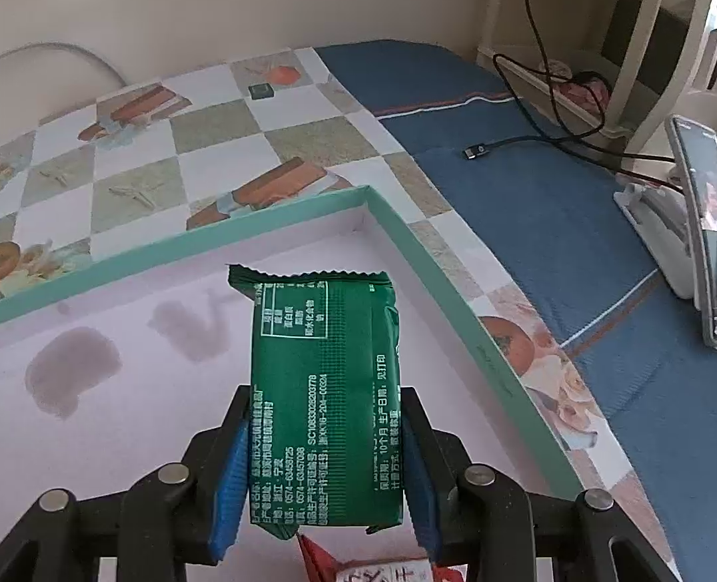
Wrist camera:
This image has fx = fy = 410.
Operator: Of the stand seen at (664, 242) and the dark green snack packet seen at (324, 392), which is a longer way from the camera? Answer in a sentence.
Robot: Comparing the dark green snack packet seen at (324, 392) and the stand seen at (664, 242), the more distant object is the stand.
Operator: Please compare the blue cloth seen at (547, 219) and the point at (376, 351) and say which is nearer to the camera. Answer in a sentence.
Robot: Looking at the blue cloth seen at (547, 219) and the point at (376, 351), what sits nearer the lens is the point at (376, 351).
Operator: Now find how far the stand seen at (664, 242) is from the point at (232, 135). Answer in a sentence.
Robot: From the point at (232, 135) to the stand seen at (664, 242) it is 34.7 cm.
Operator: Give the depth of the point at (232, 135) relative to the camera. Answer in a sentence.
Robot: In this image, the depth of the point at (232, 135) is roughly 28.3 cm.
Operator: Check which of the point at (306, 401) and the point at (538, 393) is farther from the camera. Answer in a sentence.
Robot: Between the point at (538, 393) and the point at (306, 401), the one that lies farther from the camera is the point at (538, 393).
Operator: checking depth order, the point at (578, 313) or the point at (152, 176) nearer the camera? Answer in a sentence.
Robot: Between the point at (578, 313) and the point at (152, 176), the one closer to the camera is the point at (578, 313).
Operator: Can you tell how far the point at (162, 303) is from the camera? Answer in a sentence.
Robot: In this image, the depth of the point at (162, 303) is roughly 19.0 cm.
